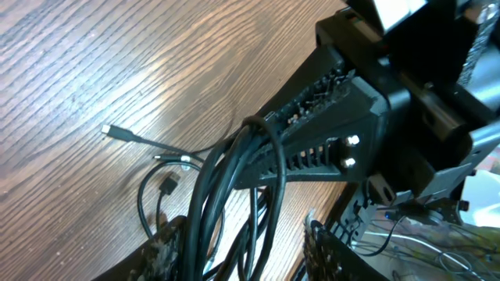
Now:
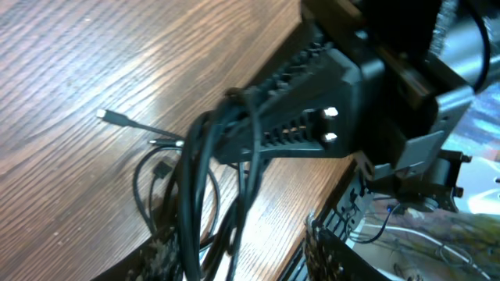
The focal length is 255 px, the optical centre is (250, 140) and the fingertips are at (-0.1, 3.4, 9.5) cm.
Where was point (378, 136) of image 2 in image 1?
[399, 164]
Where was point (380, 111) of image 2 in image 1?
[402, 139]
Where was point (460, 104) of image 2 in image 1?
[494, 138]
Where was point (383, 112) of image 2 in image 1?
[406, 141]
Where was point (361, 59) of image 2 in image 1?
[387, 89]
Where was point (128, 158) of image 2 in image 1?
[133, 174]
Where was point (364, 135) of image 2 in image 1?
[384, 160]
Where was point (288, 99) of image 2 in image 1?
[311, 127]
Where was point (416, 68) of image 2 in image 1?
[442, 99]
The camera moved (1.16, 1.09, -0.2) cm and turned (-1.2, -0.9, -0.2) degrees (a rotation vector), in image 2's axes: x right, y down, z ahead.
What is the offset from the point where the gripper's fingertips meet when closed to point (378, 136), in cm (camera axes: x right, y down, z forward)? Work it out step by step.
Same point in image 1: (399, 164)
Lens distortion: small
Corrected for the turn = (399, 164) rotated by (1.2, 0.9, 0.2) degrees = (404, 159)
Parallax in x = 404 - 378 = 26 px
Pixels from centre = 404 - 250 = 154 px
Depth = (focal length · move right - pixels from centre · move ahead) / parallax = (255 · 1.16 - 154 · (-0.2)) / 26 = (295.8 - (-30.8)) / 26 = 326.6 / 26 = 12.6 cm
Right of the camera = (x - centre x) · depth / focal length = (378 - 250) · 12.6 / 255 = 6.3 cm
Down from the camera = (y - centre y) · depth / focal length = (136 - 140) · 12.6 / 255 = -0.2 cm
From the fingertips = (right, down, depth) - fingertips = (6.3, -0.2, 12.6) - (-0.1, 3.4, 9.5) = (6.4, -3.6, 3.1) cm
If I closed now, would that point be between the fingertips? no
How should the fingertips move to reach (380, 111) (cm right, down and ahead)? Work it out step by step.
Same point in image 1: (402, 139)
Lens distortion: small
Corrected for the turn = (402, 139) rotated by (1.2, 0.9, 0.2) degrees = (408, 134)
Parallax in x = 408 - 380 = 28 px
Pixels from centre = 408 - 250 = 158 px
Depth = (focal length · move right - pixels from centre · move ahead) / parallax = (255 · 1.16 - 158 · (-0.2)) / 28 = (295.8 - (-31.6)) / 28 = 327.4 / 28 = 11.7 cm
Right of the camera = (x - centre x) · depth / focal length = (380 - 250) · 11.7 / 255 = 6.0 cm
Down from the camera = (y - centre y) · depth / focal length = (111 - 140) · 11.7 / 255 = -1.3 cm
From the fingertips = (right, down, depth) - fingertips = (6.0, -1.3, 11.7) - (-0.1, 3.4, 9.5) = (6.1, -4.7, 2.2) cm
If I closed now, would that point be between the fingertips? no
